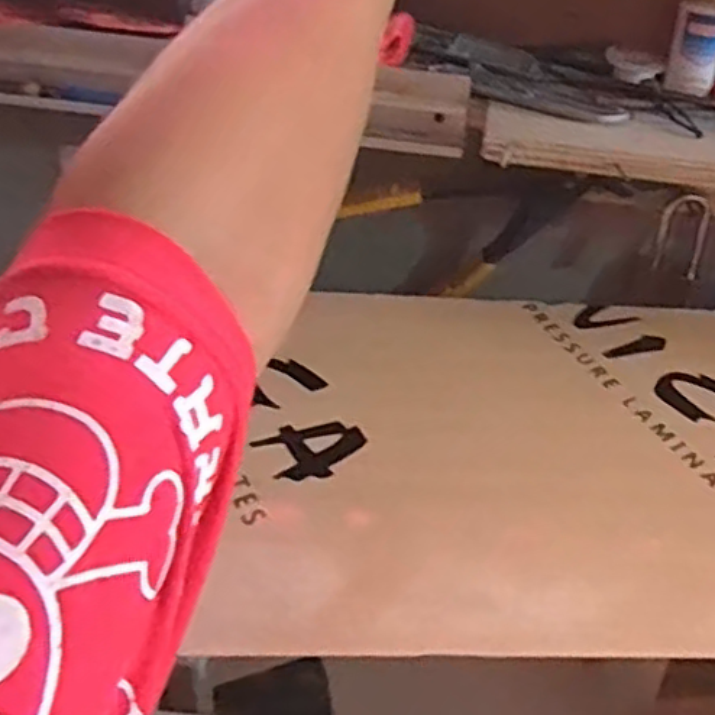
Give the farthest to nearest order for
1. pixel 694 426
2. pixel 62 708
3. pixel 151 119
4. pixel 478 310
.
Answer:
pixel 478 310
pixel 694 426
pixel 151 119
pixel 62 708

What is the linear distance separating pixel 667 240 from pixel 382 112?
0.297 metres

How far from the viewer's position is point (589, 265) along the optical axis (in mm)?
752

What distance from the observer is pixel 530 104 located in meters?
0.556

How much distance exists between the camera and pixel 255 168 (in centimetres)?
26.4

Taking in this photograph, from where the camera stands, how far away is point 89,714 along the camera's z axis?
0.211 m

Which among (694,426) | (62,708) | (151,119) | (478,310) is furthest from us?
(478,310)

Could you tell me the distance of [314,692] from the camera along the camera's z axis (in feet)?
1.927

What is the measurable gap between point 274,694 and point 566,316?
332 millimetres

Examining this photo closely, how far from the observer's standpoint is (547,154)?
0.509 m

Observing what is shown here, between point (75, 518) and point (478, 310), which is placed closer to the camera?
point (75, 518)

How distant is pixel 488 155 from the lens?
0.521m

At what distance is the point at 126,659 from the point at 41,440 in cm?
5.7

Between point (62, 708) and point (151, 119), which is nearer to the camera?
point (62, 708)

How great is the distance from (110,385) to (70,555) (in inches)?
1.59

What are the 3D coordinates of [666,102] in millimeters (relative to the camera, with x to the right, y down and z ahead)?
(223, -184, 547)

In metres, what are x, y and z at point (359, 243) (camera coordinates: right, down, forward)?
(0.006, -0.107, 0.749)

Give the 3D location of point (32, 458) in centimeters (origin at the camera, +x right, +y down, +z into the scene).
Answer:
(-7.1, 2.1, 20.7)

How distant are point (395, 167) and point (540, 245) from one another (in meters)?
0.221

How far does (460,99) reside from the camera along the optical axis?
1.836 ft

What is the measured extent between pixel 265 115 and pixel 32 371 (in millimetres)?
104

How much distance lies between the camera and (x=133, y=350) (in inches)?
8.82

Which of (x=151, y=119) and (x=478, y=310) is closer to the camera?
(x=151, y=119)
